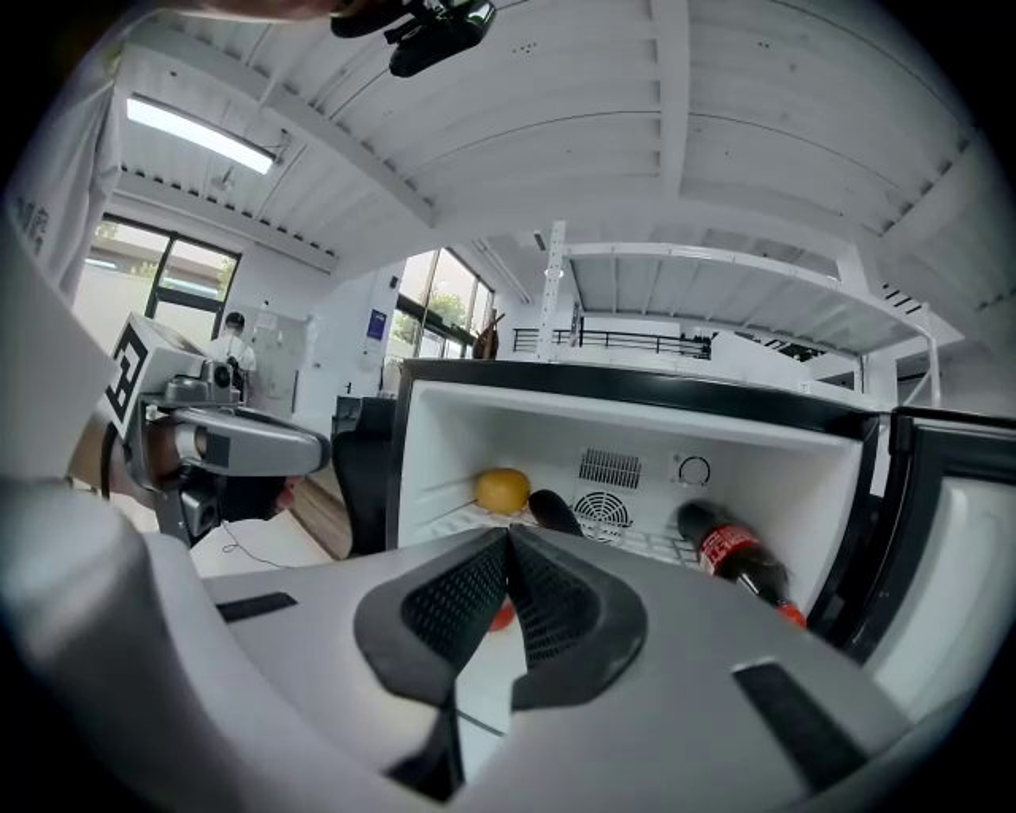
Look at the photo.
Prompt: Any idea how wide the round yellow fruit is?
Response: Around 6.7 centimeters.

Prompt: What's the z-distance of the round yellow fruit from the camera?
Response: Around 28.5 centimeters.

